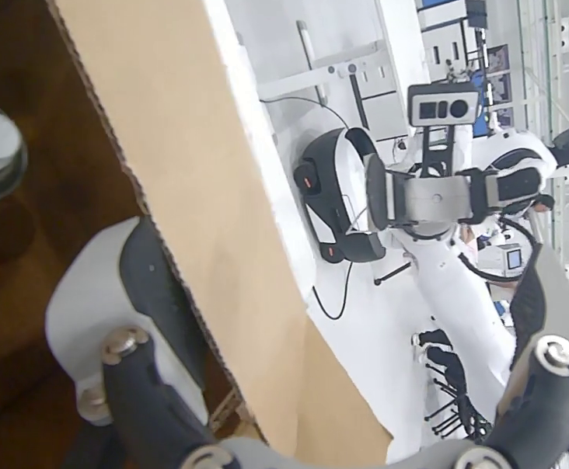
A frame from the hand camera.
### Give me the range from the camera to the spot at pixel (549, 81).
5.913 metres

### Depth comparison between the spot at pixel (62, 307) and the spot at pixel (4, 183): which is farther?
the spot at pixel (4, 183)

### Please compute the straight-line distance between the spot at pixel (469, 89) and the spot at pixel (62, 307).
0.345 metres

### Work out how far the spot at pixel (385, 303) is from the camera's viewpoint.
3.270 metres

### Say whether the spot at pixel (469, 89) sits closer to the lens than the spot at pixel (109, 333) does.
no

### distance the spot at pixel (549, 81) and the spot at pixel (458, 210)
7.759 metres

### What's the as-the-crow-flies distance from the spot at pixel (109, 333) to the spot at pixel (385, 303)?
3.377 metres

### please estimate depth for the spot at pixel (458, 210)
0.297 metres

